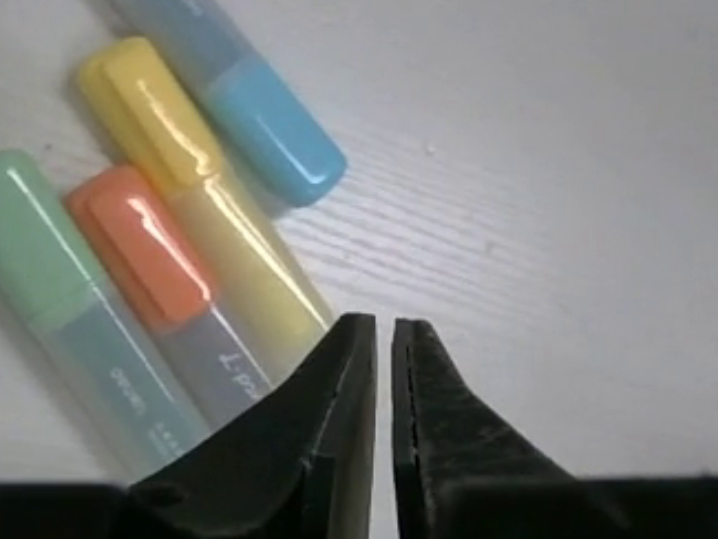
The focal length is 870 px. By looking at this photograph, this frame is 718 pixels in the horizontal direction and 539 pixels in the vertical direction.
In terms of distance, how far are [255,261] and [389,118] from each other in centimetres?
7.5

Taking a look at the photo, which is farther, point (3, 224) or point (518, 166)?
point (518, 166)

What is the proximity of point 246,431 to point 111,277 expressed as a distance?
0.495 feet

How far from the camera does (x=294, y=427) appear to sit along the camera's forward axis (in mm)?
96

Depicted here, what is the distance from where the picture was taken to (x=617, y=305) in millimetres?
327

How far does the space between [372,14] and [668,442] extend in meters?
0.197

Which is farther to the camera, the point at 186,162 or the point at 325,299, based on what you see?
the point at 325,299

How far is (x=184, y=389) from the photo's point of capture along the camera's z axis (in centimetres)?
24.6

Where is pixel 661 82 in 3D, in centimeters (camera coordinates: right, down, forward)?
(12.7, -7.8, 35.3)

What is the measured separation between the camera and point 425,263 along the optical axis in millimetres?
291

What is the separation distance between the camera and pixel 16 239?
0.222 metres

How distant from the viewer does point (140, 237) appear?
234 mm

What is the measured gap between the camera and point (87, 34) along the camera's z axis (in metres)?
0.249

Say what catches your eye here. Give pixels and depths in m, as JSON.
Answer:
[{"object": "yellow highlighter", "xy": [208, 202], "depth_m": 0.245}]

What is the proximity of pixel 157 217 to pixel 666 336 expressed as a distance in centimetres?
20.6

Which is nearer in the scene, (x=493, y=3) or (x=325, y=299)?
(x=325, y=299)

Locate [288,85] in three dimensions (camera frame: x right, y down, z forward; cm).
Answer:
(-2.2, -5.9, 27.6)

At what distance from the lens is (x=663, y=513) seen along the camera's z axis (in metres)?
0.033
